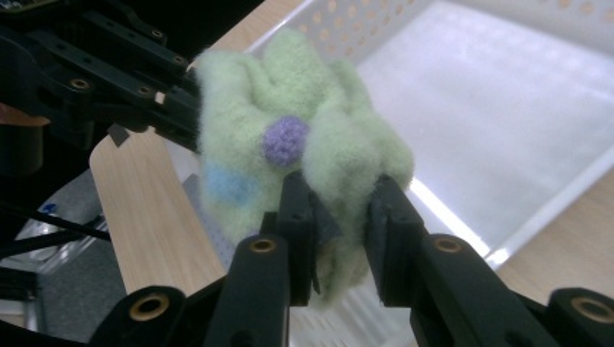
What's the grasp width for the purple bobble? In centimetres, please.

It's about 1.2 cm across.

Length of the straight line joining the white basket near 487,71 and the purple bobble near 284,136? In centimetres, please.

roughly 22.8 cm

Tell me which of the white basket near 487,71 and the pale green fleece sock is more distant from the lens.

The white basket is farther.

